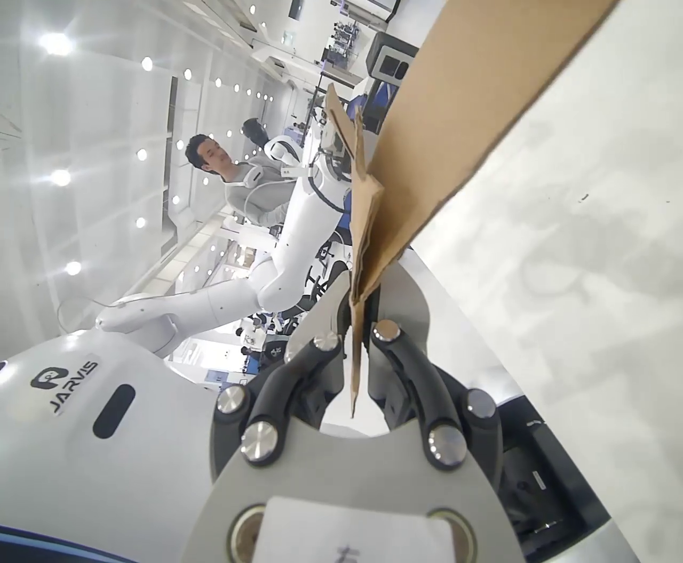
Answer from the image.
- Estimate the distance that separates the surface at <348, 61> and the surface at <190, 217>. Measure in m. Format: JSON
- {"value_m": 5.10}
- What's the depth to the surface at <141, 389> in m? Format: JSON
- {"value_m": 0.31}
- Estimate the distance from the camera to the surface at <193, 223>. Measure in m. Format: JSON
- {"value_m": 6.12}
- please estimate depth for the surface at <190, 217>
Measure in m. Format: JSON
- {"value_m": 6.07}
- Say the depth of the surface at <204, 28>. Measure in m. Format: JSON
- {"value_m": 4.70}
